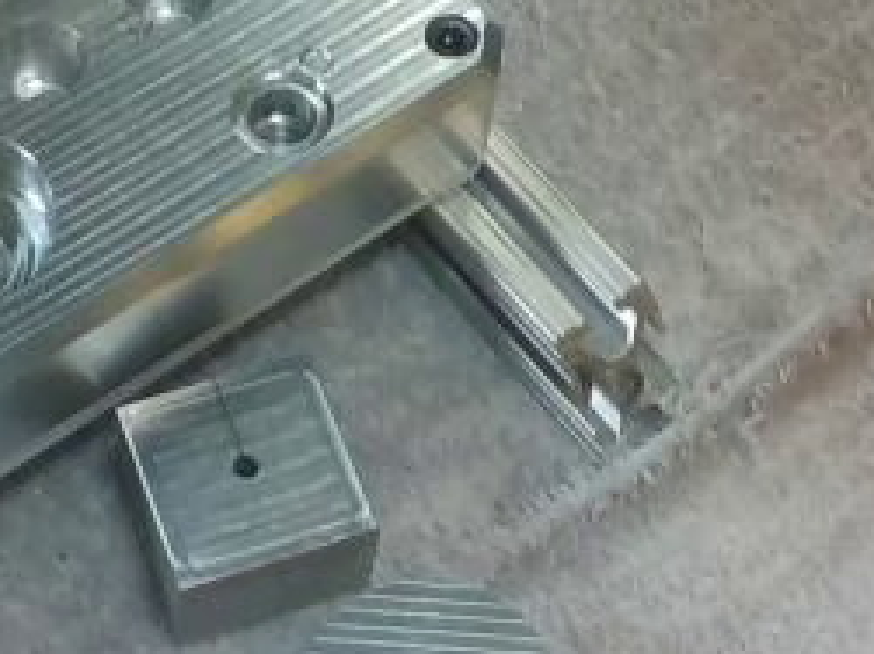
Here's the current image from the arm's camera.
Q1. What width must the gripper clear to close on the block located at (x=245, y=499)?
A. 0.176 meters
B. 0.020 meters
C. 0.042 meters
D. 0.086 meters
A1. C

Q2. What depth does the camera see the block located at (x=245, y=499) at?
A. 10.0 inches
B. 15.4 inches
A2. B

